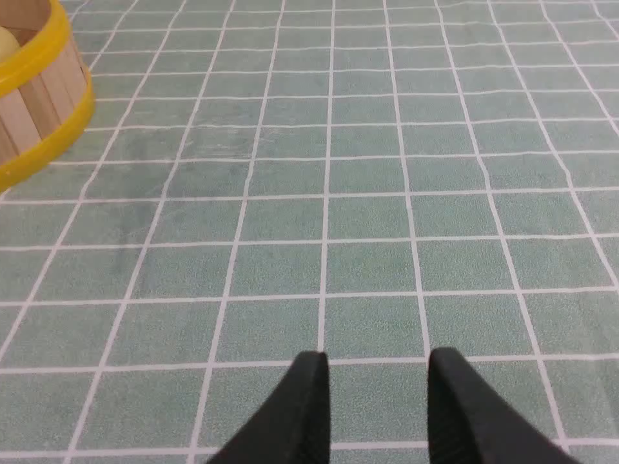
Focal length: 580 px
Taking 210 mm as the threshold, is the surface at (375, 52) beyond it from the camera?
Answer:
yes
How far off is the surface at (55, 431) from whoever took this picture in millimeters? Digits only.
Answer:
248
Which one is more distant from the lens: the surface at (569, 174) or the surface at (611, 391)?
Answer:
surface at (569, 174)
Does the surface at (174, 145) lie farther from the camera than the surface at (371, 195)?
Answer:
yes
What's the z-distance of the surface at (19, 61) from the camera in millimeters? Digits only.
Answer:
357
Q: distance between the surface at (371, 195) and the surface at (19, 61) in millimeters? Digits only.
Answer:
219
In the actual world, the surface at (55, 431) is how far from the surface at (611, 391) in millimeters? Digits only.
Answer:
232
